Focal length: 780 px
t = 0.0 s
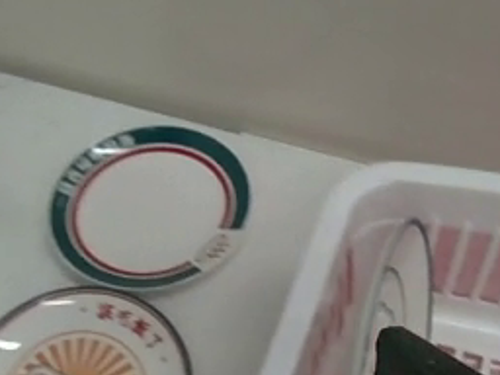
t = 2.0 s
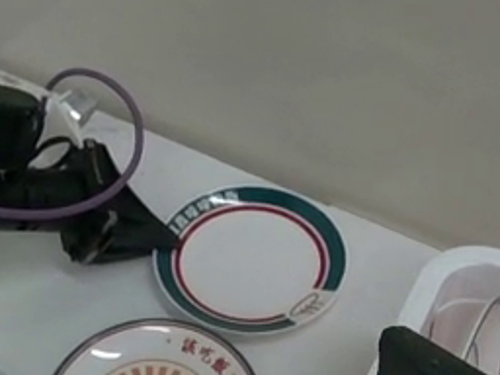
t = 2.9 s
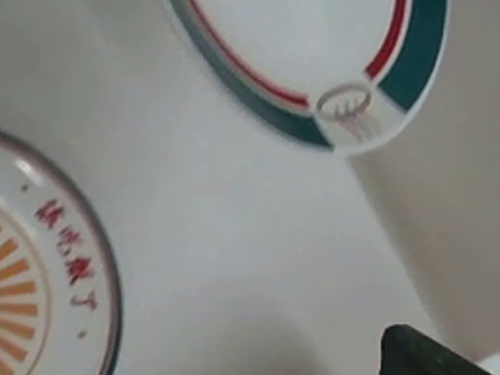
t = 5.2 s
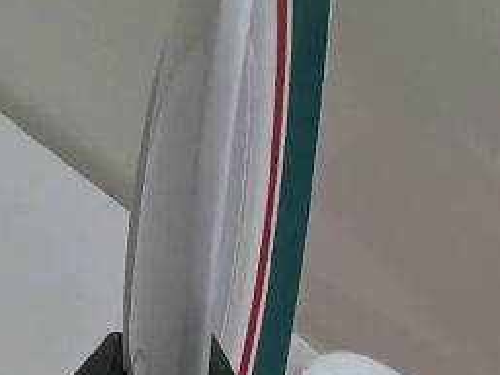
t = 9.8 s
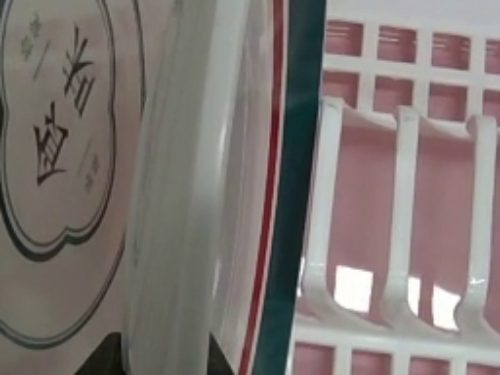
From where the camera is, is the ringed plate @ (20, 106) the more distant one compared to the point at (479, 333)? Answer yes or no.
No.

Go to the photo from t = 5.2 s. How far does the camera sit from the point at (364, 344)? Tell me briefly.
The distance between the lens and the point at (364, 344) is 62.3 centimeters.

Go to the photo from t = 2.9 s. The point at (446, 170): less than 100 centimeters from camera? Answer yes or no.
Yes.

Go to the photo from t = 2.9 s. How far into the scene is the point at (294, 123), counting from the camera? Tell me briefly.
Relative to the camera, the point at (294, 123) sits at a depth of 28.9 centimeters.

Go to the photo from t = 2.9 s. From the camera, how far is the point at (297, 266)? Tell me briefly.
The point at (297, 266) lies at roughly 50.7 centimeters from the camera.

